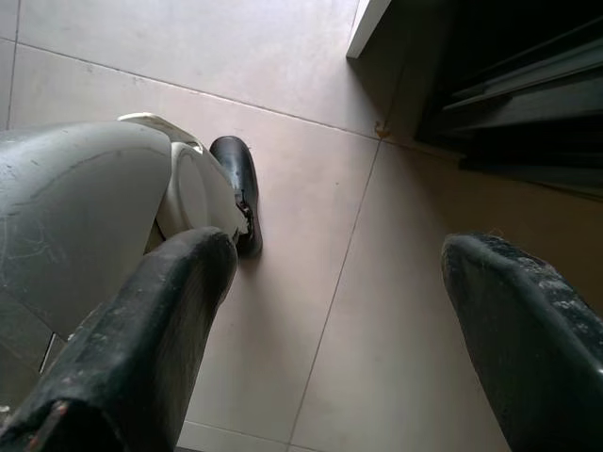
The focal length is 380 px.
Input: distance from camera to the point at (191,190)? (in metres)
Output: 0.237
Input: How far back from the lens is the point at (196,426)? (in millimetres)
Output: 726
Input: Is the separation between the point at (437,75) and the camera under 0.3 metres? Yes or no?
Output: No
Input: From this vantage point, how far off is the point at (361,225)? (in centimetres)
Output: 65.9
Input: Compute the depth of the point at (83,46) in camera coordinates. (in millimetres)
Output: 601
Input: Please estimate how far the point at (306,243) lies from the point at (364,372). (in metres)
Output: 0.269
